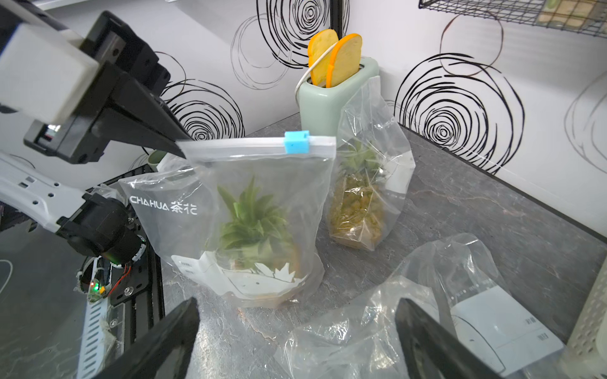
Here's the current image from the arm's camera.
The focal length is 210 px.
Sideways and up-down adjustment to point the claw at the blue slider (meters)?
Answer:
0.002 left, 0.050 up
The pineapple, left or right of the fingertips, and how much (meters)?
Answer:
0.043 left
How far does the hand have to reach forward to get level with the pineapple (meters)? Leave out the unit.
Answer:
0.109
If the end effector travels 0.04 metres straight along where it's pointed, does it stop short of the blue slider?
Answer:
yes
